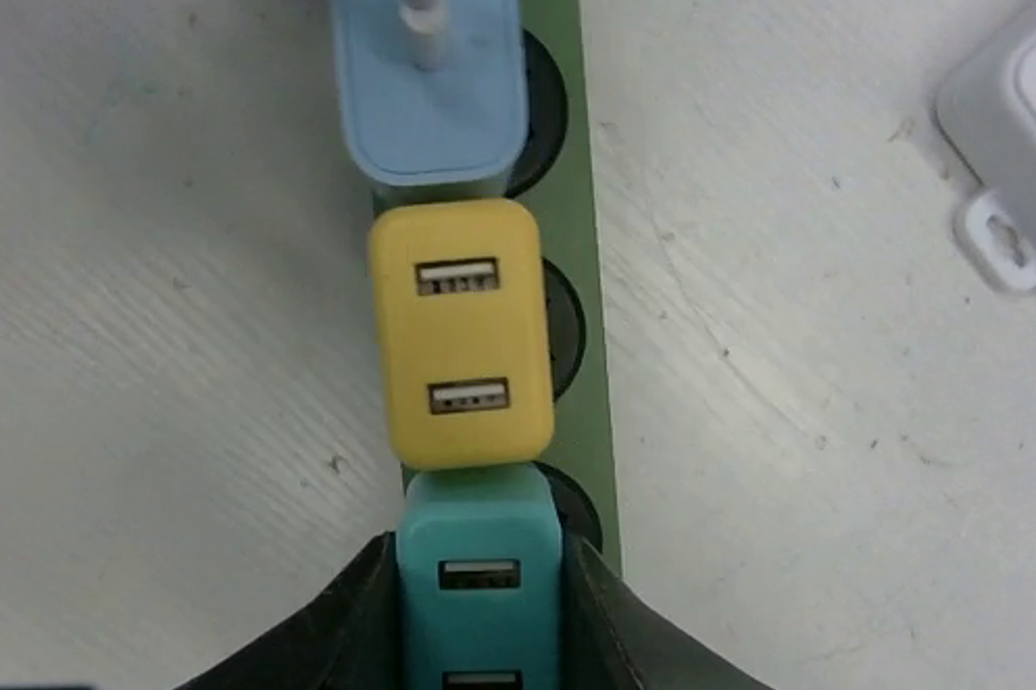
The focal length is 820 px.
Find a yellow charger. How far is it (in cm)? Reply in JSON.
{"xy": [457, 267], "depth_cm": 12.1}
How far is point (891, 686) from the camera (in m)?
0.22
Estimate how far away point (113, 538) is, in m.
0.20
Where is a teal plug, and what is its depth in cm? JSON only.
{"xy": [480, 532], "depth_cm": 12.3}
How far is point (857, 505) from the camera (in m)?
0.21
